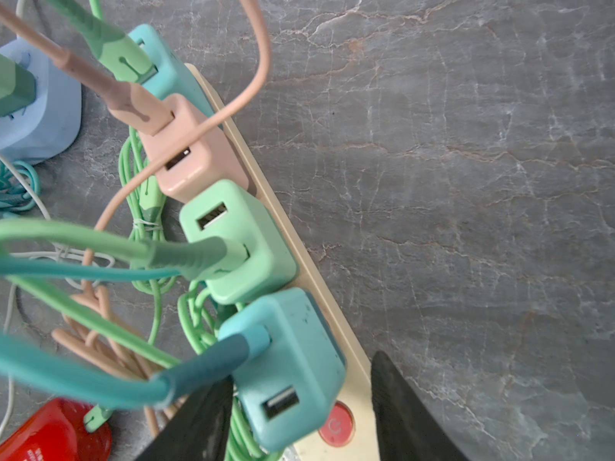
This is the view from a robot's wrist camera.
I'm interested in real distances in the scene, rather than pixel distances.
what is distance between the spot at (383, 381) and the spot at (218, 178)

Going straight from the spot at (383, 381) to the spot at (218, 178) covers 9.9 centimeters.

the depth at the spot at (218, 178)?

From the lens, the spot at (218, 178) is about 11.7 centimeters away.

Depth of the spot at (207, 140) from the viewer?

The spot at (207, 140) sits 11.7 centimeters from the camera.

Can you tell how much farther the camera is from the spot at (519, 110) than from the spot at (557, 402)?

Along the depth axis, the spot at (519, 110) lies beyond the spot at (557, 402) by 2.3 centimeters.

